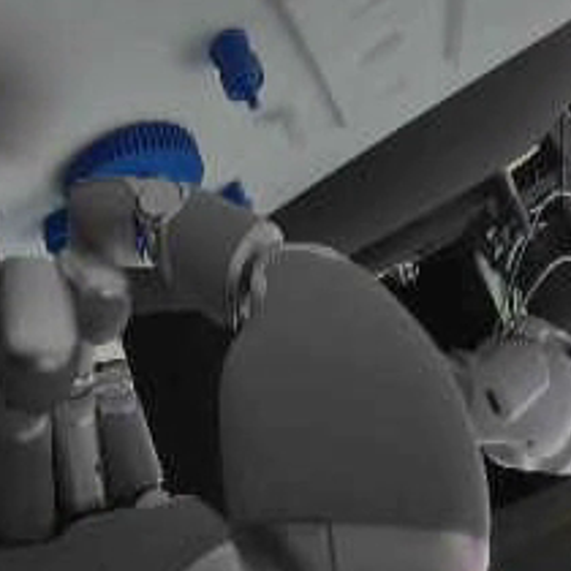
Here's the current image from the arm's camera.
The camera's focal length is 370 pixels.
camera range to the spot at (425,232) ... 141.0 centimetres
est. distance the spot at (343,107) to the spot at (183,61) ... 8.8 centimetres
lens-to-spot at (411,134) distance ... 28.7 centimetres
depth reading for the spot at (275,77) ... 14.0 centimetres
distance from camera to the spot at (183,61) ... 10.9 centimetres
the spot at (343,107) depth ... 17.2 centimetres
spatial distance the spot at (425,232) to the spot at (93,14) ... 146.3 centimetres
